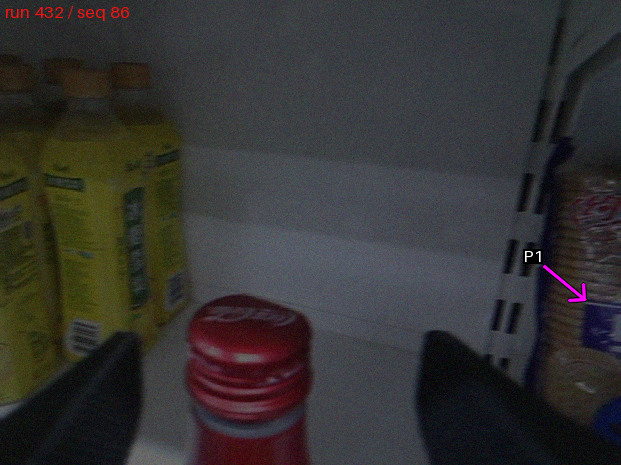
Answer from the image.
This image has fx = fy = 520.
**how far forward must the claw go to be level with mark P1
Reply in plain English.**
About 6.7 in, forward only.

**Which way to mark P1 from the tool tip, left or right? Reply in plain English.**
right

